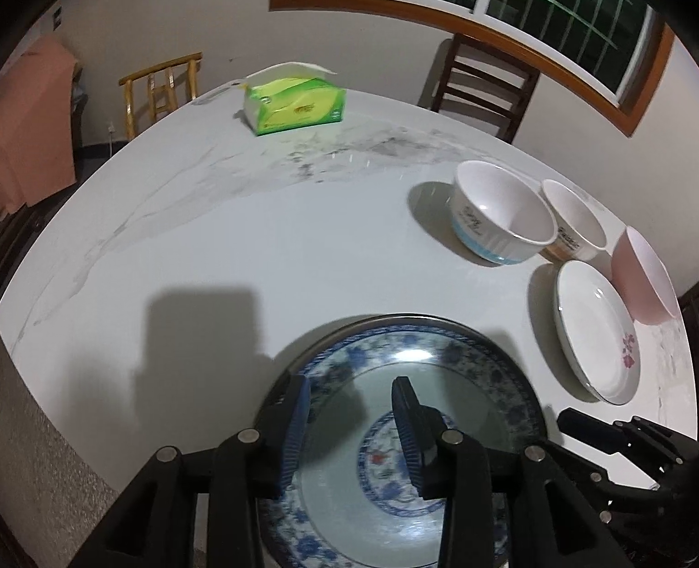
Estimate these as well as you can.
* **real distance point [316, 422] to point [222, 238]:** 7 inches.
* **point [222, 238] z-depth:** 9 inches.
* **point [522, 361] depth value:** 8 inches.
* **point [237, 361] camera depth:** 7 inches.
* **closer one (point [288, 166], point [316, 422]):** Point [316, 422].
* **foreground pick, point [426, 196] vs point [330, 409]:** Point [330, 409].
